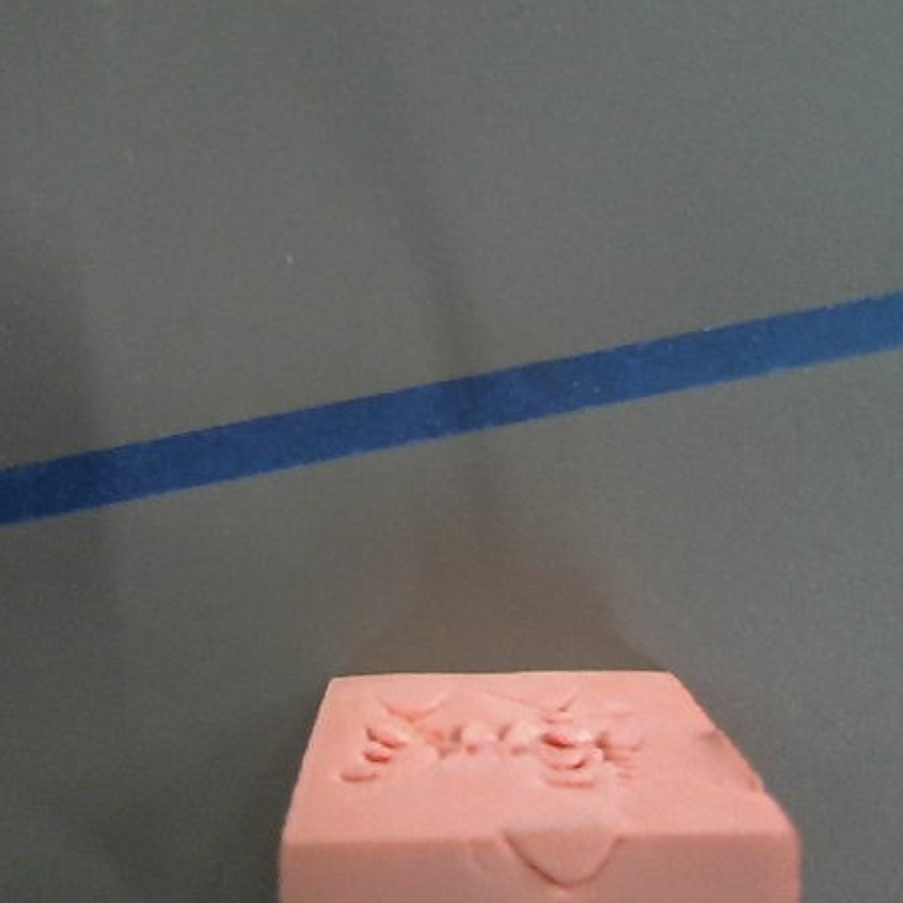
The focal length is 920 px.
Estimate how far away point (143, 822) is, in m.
0.165
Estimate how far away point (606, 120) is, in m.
0.160
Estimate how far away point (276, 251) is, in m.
0.159
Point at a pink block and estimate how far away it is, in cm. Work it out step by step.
Pixel: (530, 784)
Edges: (296, 787), (763, 787)
Apparent span = 763 - 296 = 467 px
Physical span ≈ 6.0 cm
Depth = focal length · physical span / apparent span = 920 · 6.0 / 467 = 11.8 cm
